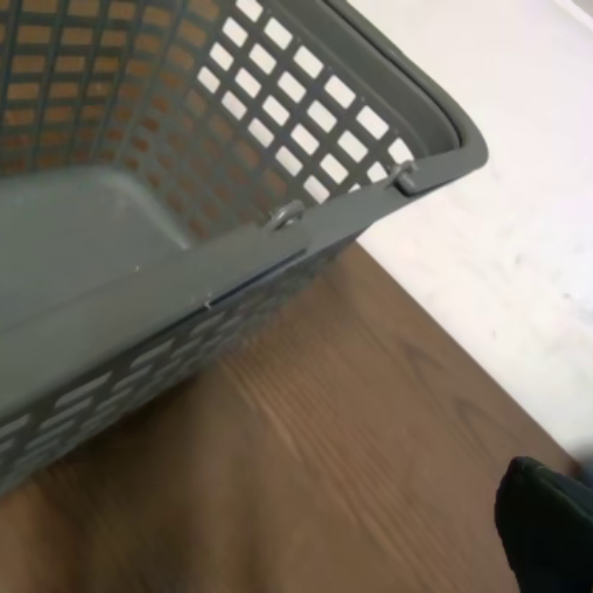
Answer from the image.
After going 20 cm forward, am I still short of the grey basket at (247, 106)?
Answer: Yes
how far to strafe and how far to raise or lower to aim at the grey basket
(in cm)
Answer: Go 1 cm right and 2 cm up.
